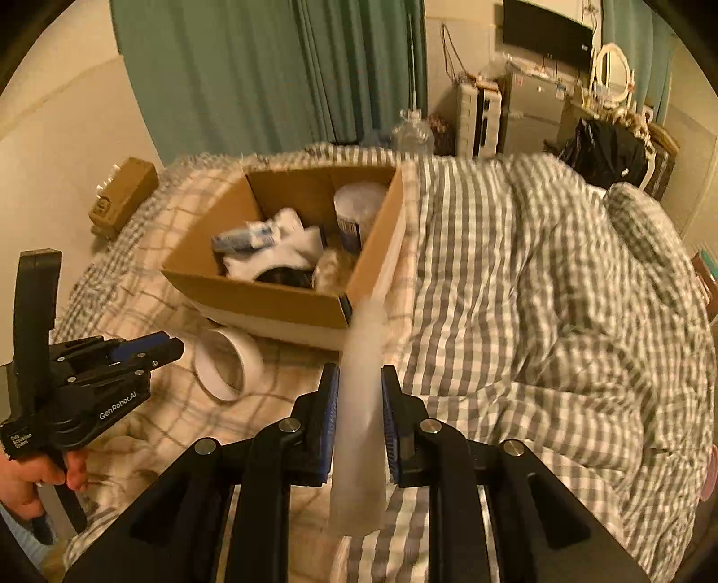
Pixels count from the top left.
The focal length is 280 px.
What's the camera's distance to the surface at 223,332 in m?
Answer: 0.244 m
What's the camera's distance to the surface at 579,317 in m?
Answer: 0.220 m
What's the camera's distance to the surface at 425,428 in m?
Answer: 0.076 m
